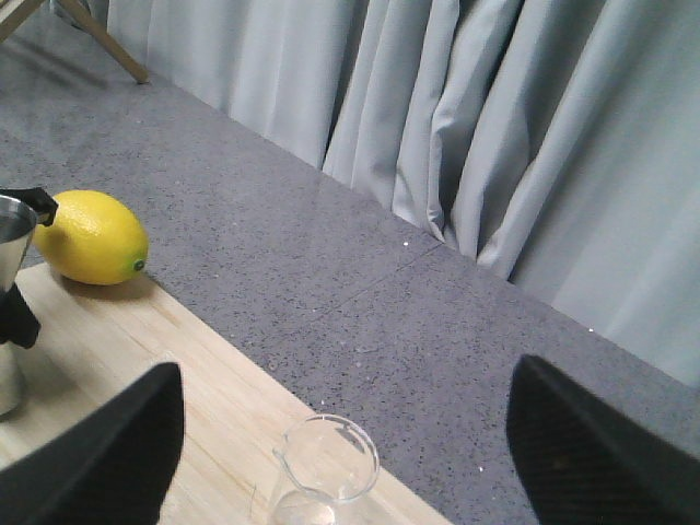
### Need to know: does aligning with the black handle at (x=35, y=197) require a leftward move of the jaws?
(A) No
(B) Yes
B

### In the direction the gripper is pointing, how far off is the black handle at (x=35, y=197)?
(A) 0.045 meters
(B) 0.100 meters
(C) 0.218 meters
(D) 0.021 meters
C

